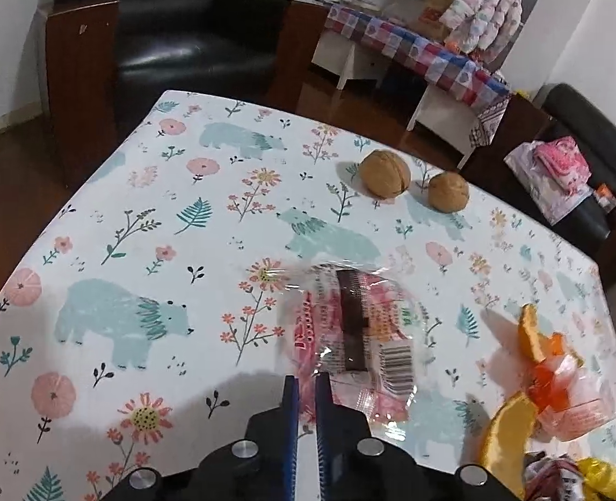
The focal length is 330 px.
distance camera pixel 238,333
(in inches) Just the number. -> 5.6
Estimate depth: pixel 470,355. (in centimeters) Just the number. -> 17.2
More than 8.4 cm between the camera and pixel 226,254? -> yep
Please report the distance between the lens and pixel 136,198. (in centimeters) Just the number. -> 17.9
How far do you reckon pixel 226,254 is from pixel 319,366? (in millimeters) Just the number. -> 75
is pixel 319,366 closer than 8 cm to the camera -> nope
